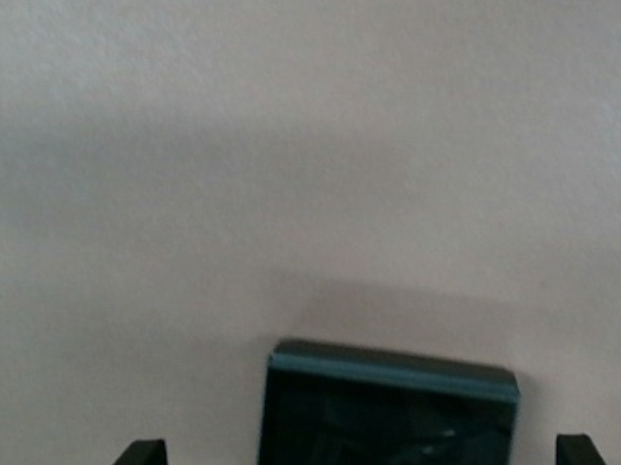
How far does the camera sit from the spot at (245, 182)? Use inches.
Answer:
7.7 inches
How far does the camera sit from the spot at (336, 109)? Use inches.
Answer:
7.4 inches
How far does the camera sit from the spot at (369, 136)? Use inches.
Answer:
7.4 inches
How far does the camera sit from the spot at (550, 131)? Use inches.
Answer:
7.0 inches
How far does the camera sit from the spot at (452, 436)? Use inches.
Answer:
7.0 inches
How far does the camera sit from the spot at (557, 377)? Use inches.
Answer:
7.3 inches
